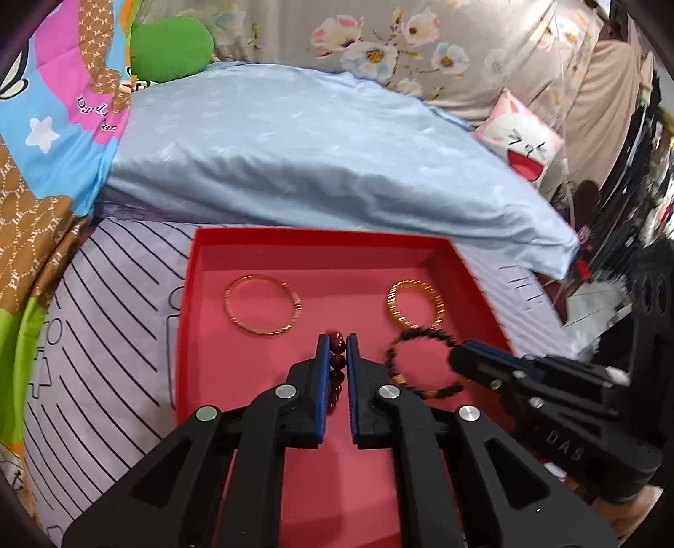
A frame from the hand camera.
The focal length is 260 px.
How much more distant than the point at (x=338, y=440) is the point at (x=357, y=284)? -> The point at (x=357, y=284) is 4 inches farther back.
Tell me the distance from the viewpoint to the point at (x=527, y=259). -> 19 inches or so.
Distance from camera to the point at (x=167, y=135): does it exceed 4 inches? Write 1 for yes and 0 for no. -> 1
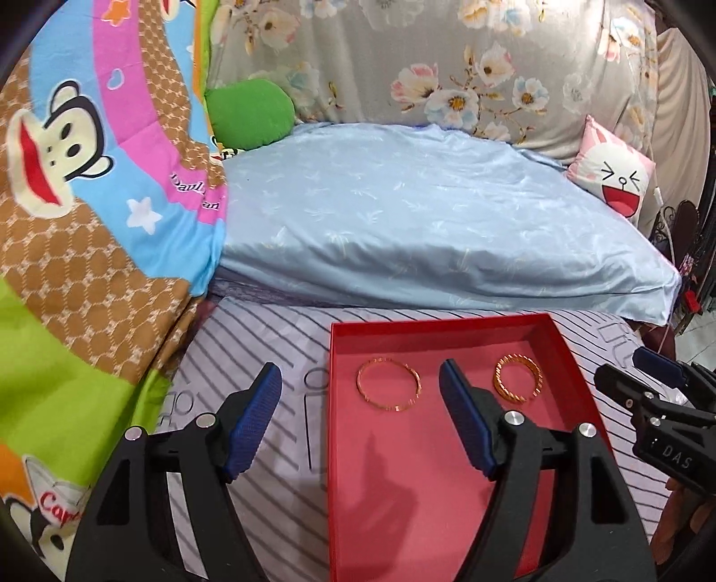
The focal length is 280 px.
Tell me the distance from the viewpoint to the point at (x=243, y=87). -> 27 inches or so.
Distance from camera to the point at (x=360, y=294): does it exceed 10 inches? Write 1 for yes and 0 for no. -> 1
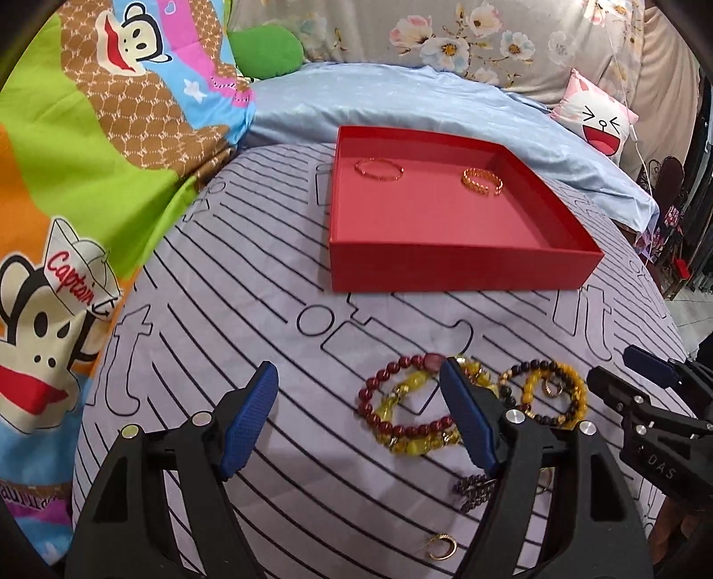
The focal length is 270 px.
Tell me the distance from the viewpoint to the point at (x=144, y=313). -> 7 inches or so.
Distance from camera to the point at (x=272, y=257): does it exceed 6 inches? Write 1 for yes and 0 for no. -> 1
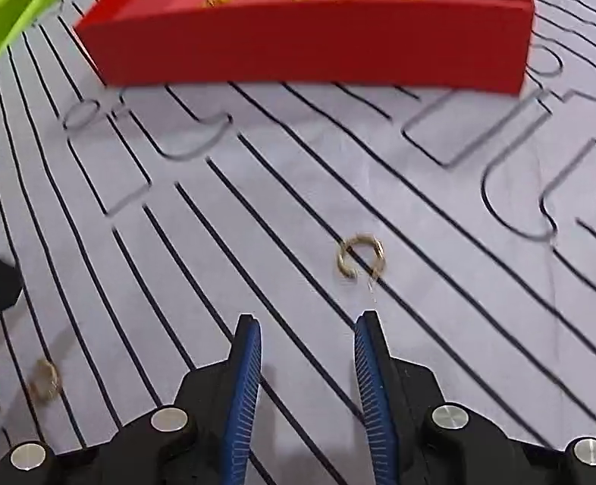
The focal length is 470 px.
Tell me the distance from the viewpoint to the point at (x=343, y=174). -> 8 inches or so.
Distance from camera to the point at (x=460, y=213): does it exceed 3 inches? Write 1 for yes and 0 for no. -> 1
